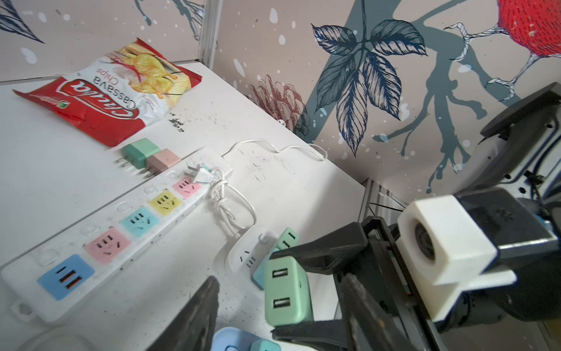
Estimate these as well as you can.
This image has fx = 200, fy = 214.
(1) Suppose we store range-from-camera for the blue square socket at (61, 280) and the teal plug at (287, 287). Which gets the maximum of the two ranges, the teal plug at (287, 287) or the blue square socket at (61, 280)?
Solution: the blue square socket
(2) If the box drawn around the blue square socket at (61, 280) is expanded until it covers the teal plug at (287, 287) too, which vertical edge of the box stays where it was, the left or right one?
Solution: left
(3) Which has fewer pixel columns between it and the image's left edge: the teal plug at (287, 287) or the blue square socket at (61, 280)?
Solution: the blue square socket
